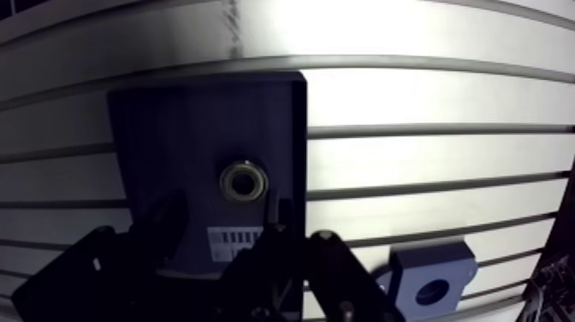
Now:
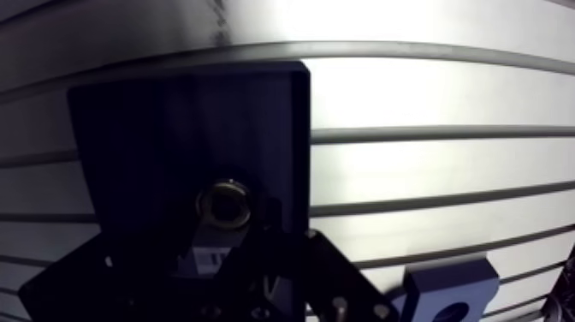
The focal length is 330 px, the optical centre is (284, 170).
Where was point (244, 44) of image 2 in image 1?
[253, 57]
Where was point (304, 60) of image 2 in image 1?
[302, 70]
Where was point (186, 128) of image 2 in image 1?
[205, 125]
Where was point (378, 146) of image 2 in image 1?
[364, 141]
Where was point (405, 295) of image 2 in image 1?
[390, 272]
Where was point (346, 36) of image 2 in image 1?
[337, 51]
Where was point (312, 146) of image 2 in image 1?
[308, 141]
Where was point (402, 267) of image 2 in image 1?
[388, 247]
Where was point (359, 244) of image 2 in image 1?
[348, 225]
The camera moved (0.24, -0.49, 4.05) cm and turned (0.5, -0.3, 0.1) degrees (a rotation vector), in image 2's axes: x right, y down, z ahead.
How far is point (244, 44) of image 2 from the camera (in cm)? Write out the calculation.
Match in image 1: (253, 57)
Lens distortion: too large to triangulate
Estimated depth ~ 16.3 cm
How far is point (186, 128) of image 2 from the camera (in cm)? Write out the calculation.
Match in image 1: (205, 125)
Lens distortion: small
Corrected for the turn = (205, 125) rotated by (-0.5, 0.3, -0.1) degrees = (207, 128)
Parallax in x = 207 - 186 = 21 px
Pixels from centre = 207 - 284 = -77 px
Depth = (focal length * move right - pixels from centre * move ahead) / parallax = (330 * 0.24 - (-77) * 4.05) / 21 = (79.2 - (-311.85)) / 21 = 391.05 / 21 = 18.6 cm
